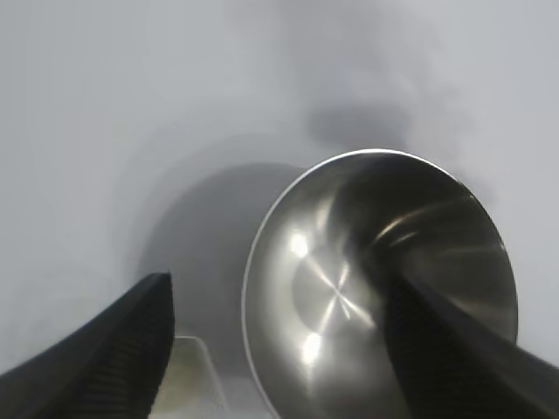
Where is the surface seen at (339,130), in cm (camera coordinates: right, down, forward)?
(5.3, -6.6, 42.5)

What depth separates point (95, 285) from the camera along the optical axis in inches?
13.48

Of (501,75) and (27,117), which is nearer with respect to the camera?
(27,117)

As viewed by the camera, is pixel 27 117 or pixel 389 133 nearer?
pixel 27 117

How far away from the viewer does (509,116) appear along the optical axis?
0.476 metres

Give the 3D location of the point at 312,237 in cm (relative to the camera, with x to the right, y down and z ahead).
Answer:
(2.5, 3.1, 38.1)

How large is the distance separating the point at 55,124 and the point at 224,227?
5.92 inches

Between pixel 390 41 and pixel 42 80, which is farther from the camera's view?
pixel 390 41

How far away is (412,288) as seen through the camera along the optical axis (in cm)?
10.8

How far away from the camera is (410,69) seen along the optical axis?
17.90 inches

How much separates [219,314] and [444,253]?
0.187 metres

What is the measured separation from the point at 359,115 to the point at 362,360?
0.220 metres

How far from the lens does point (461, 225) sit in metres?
0.354

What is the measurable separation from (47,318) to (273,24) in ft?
1.010

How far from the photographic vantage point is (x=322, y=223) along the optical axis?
1.256 ft

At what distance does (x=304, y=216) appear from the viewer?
0.372m

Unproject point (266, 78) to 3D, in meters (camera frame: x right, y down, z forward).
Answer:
(-0.014, -0.111, 0.411)

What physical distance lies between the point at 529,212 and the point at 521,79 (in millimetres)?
142

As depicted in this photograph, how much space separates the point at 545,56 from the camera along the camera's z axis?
1.645ft

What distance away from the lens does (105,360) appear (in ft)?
0.265

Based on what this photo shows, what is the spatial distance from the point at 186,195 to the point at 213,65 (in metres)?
0.116
